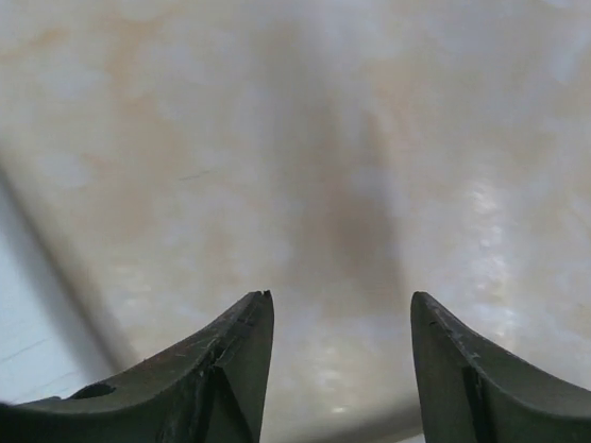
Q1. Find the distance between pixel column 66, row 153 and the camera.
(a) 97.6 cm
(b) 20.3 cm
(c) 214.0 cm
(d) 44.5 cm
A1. (b) 20.3 cm

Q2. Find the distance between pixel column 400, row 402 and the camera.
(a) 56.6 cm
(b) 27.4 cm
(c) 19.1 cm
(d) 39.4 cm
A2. (c) 19.1 cm

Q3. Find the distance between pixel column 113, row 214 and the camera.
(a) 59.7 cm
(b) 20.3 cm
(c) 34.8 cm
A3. (b) 20.3 cm

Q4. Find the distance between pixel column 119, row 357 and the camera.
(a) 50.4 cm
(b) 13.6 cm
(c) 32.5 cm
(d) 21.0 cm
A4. (d) 21.0 cm

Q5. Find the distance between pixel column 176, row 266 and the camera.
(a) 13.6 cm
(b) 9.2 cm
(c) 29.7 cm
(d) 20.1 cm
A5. (d) 20.1 cm

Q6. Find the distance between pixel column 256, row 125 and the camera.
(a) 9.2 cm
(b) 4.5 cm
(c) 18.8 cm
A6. (c) 18.8 cm

